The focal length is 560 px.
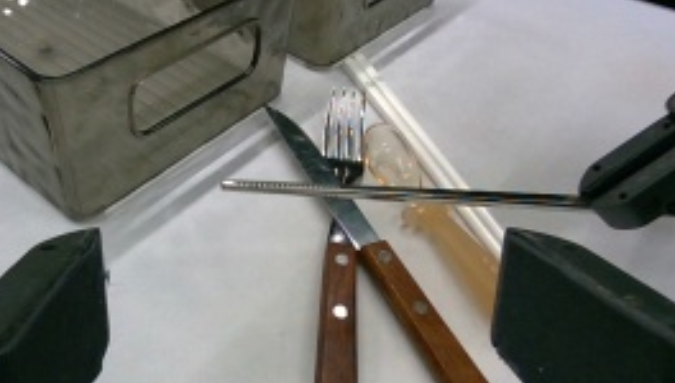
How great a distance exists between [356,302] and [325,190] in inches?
2.09

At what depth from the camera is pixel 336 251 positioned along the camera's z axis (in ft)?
0.787

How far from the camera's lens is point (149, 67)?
0.722 ft

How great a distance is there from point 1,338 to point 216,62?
231 mm

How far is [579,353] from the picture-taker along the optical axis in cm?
8.4

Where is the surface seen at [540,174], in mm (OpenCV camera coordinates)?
(108, -8, 320)

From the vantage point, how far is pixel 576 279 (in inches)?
3.35

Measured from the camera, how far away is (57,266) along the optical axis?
0.077m

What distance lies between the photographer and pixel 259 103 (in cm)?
31.2

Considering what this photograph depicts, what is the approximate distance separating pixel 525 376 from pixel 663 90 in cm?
37.6

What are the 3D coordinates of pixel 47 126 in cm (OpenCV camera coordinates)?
(-11.1, -2.5, 20.0)

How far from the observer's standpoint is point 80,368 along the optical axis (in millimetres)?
79

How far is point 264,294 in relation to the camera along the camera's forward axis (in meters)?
0.228

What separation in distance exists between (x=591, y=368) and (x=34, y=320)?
76mm

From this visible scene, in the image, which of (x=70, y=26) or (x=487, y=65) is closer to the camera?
(x=70, y=26)

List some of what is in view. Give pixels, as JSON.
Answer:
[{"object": "bins", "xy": [103, 57]}]

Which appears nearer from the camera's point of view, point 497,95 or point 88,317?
point 88,317

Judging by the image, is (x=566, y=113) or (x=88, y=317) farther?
(x=566, y=113)
